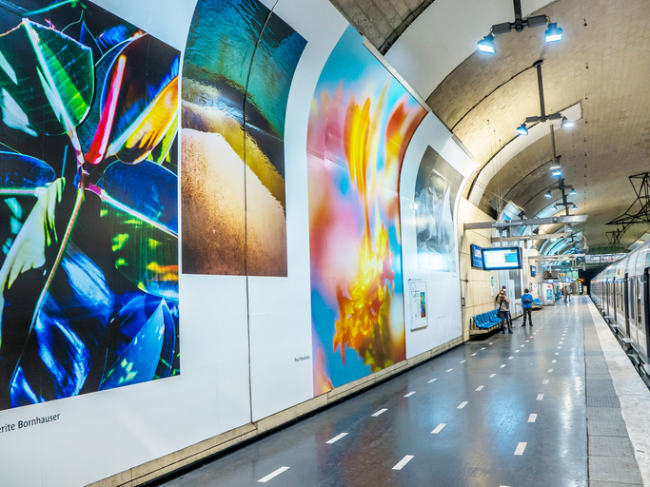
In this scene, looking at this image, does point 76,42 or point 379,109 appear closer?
point 76,42

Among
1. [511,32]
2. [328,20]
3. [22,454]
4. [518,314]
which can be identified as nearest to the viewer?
[22,454]

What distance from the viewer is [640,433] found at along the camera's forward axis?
4.94 metres

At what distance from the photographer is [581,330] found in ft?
61.2

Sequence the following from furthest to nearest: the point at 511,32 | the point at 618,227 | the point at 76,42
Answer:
the point at 618,227
the point at 511,32
the point at 76,42

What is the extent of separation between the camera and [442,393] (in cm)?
823

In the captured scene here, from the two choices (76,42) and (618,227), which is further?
(618,227)

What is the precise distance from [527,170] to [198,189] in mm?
19682

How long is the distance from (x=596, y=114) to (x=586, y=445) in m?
15.9

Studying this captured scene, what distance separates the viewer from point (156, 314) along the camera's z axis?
15.4 feet

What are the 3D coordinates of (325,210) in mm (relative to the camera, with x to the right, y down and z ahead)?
(13, -515, 7840)

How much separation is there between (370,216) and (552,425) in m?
4.69

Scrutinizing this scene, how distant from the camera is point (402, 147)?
10.7 meters

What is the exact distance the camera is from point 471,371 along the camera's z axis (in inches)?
406

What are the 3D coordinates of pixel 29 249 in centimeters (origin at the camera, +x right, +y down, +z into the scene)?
(-216, 5, 363)

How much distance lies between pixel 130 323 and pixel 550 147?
788 inches

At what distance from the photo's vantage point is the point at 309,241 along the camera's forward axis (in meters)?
7.34

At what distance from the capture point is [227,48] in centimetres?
564

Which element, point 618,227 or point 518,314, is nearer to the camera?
point 518,314

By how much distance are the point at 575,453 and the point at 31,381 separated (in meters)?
4.91

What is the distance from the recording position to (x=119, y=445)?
4.15m

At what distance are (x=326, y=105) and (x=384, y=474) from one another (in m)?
5.24

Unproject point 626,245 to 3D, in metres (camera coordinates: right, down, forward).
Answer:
(39.00, 0.31, 65.04)
